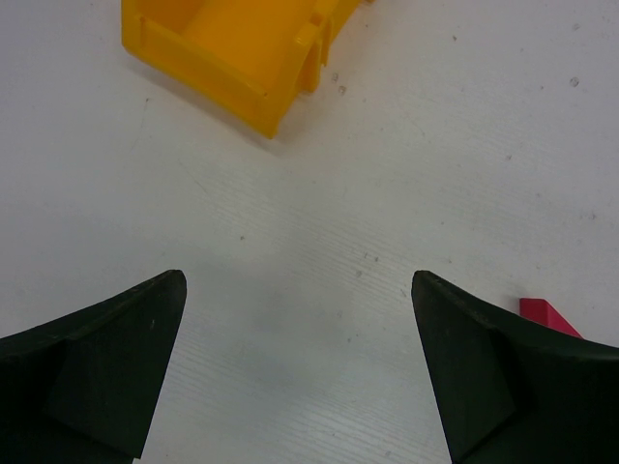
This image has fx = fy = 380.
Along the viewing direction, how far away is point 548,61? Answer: Depth: 291 mm.
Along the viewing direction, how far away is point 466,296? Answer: Depth: 110 mm.
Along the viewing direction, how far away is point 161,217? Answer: Depth: 264 mm.
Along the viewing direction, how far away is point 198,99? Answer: Depth: 276 mm.
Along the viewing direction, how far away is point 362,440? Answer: Depth: 251 mm.
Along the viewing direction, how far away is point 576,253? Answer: Depth: 273 mm.
